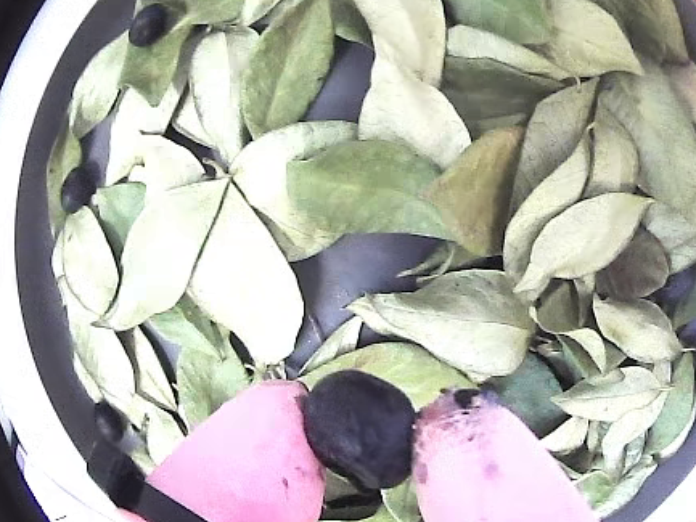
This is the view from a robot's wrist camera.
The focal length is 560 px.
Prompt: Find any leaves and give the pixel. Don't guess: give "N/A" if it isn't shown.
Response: 373,187

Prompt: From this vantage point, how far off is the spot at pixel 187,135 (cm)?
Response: 14.6

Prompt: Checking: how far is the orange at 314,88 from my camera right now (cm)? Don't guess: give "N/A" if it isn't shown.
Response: N/A

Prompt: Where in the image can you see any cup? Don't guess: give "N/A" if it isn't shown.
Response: N/A

